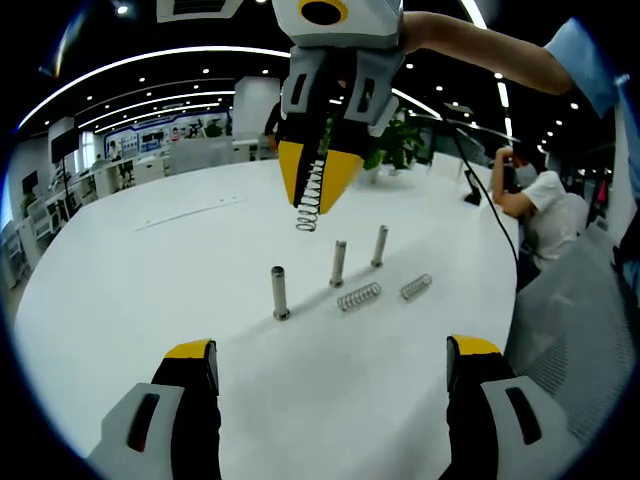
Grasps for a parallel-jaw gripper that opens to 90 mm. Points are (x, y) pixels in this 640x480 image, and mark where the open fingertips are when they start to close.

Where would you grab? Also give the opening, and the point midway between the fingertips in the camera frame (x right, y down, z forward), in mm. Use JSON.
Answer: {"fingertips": [[318, 267], [357, 264]], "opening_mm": 47, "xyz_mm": [11, 26, 242]}

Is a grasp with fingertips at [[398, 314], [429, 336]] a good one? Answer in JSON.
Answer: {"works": false, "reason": "misses"}

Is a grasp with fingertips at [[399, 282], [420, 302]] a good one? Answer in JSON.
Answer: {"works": true}

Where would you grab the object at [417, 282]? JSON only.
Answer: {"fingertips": [[401, 275], [430, 302]]}

